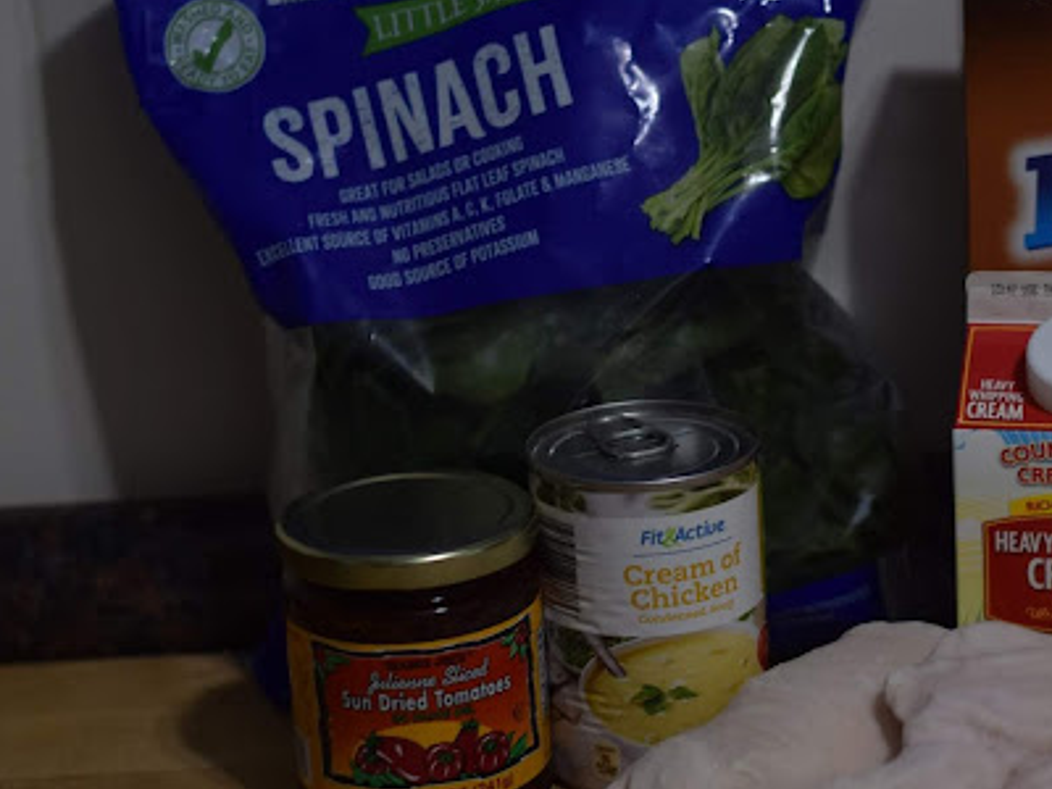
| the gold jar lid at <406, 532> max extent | 7 centimetres |
